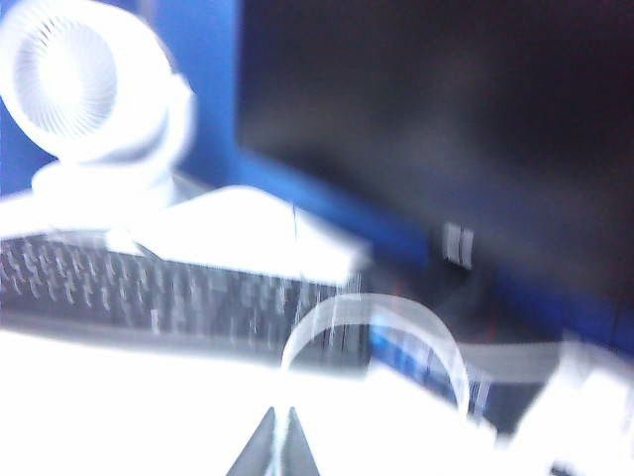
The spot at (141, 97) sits 0.591 m from the camera.
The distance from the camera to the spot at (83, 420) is 0.393 m.
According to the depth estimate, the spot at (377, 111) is 0.436 m from the camera.
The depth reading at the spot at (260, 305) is 0.508 m.
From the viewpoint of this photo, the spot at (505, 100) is 0.365 m away.
